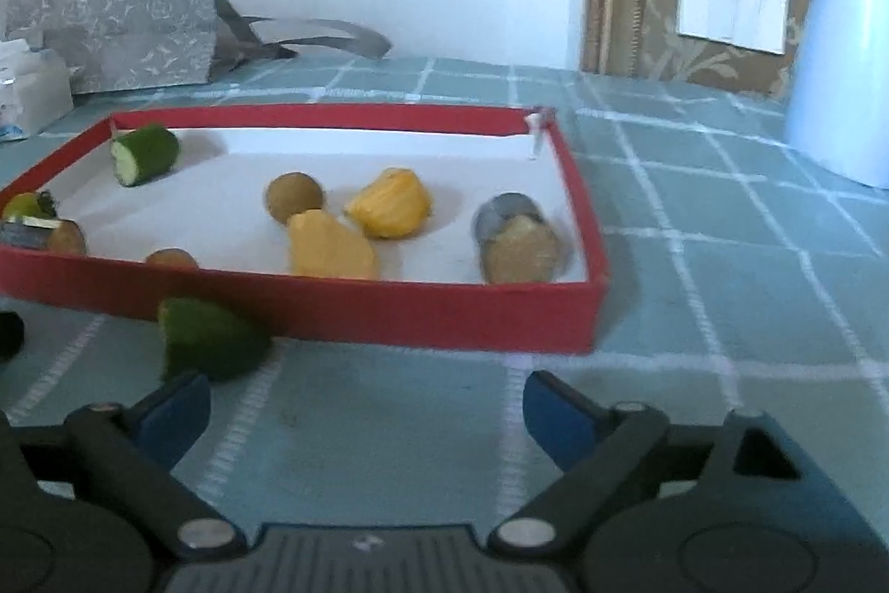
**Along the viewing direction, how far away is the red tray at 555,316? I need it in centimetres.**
19.0 cm

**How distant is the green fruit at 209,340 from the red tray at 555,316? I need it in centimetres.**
12.4 cm

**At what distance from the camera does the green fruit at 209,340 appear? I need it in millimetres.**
183 mm

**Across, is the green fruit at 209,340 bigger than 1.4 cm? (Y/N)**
Y

